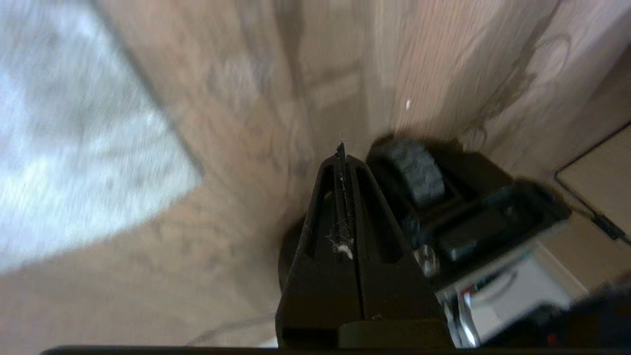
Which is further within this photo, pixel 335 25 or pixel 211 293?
pixel 211 293

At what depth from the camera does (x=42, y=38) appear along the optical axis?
0.704 feet

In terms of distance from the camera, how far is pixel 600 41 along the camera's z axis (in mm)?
652

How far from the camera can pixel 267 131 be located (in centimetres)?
40.4

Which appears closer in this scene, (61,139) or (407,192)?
(61,139)

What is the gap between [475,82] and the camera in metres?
0.548

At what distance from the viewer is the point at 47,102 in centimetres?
24.3

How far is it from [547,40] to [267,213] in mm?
577

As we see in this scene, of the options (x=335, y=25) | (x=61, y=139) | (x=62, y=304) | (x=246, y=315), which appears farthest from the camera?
(x=246, y=315)

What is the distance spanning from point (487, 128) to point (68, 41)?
0.740 metres

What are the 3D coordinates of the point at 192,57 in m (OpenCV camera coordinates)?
(-0.112, -0.113, 0.288)

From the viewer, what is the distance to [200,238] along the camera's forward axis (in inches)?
20.01

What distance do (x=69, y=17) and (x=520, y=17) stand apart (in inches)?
21.84

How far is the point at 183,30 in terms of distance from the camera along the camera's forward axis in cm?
26.8

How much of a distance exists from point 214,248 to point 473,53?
52.5cm

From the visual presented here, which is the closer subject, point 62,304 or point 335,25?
point 335,25

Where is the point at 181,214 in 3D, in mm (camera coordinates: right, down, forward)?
(-187, 45, 443)

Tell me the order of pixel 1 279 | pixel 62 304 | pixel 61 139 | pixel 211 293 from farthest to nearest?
pixel 211 293 → pixel 62 304 → pixel 1 279 → pixel 61 139

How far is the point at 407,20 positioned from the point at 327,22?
11.2 cm

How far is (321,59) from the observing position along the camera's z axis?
359mm

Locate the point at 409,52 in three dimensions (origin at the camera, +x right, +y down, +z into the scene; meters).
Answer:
(0.122, -0.171, 0.417)

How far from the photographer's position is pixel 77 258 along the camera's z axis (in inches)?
15.95

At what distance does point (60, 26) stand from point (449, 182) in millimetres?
477
